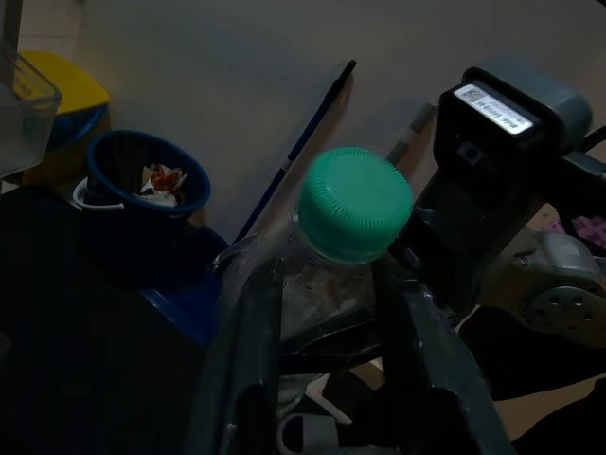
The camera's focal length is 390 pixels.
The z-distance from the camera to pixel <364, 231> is 8.8cm.
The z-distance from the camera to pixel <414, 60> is 80.9cm.
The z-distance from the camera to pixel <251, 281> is 9.1cm.
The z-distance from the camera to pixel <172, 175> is 101.5cm.
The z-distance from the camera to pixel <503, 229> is 15.6cm.
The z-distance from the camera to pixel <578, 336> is 24.5cm.
